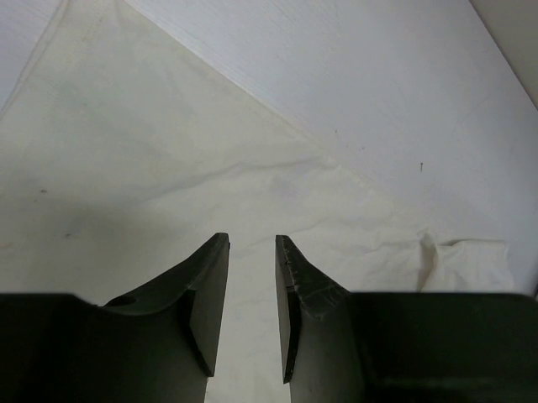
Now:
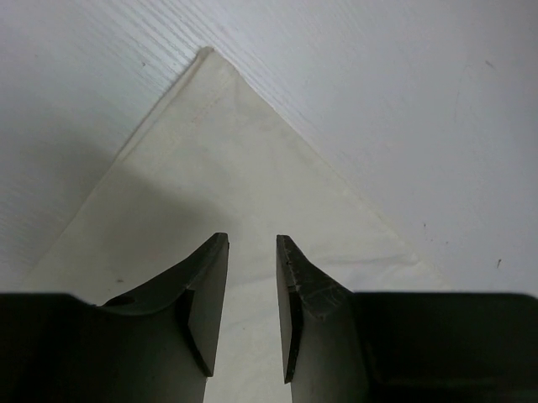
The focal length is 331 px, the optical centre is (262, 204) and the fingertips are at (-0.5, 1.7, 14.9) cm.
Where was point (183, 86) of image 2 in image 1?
[66, 6]
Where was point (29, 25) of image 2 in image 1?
out of view
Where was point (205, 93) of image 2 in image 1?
[87, 12]
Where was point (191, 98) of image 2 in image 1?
[76, 18]
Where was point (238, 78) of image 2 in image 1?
out of view
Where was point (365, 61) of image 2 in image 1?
out of view
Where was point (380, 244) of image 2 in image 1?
[293, 150]
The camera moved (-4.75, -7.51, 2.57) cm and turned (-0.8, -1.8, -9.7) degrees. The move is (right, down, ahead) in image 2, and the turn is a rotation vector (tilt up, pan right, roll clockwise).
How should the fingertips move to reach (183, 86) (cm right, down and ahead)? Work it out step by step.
In image 1: (66, 6)
Lens distortion: small
With the camera's turn undone = (66, 6) rotated by (0.8, 1.8, 9.7) degrees = (114, -26)
Parallax in y = -26 − 86 = -112 px
Pixels from centre = -26 − 204 = -230 px
Depth = (focal length × move down − pixels from centre × move ahead) / parallax = (331 × (-7.51) − (-230) × 2.57) / (-112) = (-2485.81 − (-591.1)) / (-112) = -1894.71 / (-112) = 16.9 cm
Right of the camera = (x − centre x) × depth / focal length = (183 − 262) × 16.9 / 331 = -4.0 cm
Down from the camera = (y − centre y) × depth / focal length = (86 − 204) × 16.9 / 331 = -6.0 cm
Offset = (right, down, depth) − fingertips = (-4.0, -6.0, 16.9) − (-0.5, 1.7, 14.9) = (-3.5, -7.7, 2.0) cm
If I closed now, would that point be between the fingertips? no
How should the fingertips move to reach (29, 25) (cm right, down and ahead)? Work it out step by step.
In image 1: out of view, so can't triangulate
Estimated depth ≈ 13.9 cm
Right of the camera = (x − centre x) × depth / focal length = (29 − 262) × 13.9 / 331 = -9.8 cm
Down from the camera = (y − centre y) × depth / focal length = (25 − 204) × 13.9 / 331 = -7.5 cm
Offset = (right, down, depth) − fingertips = (-9.8, -7.5, 13.9) − (-0.5, 1.7, 14.9) = (-9.3, -9.2, -1.0) cm
If I closed now, would that point be between the fingertips? no
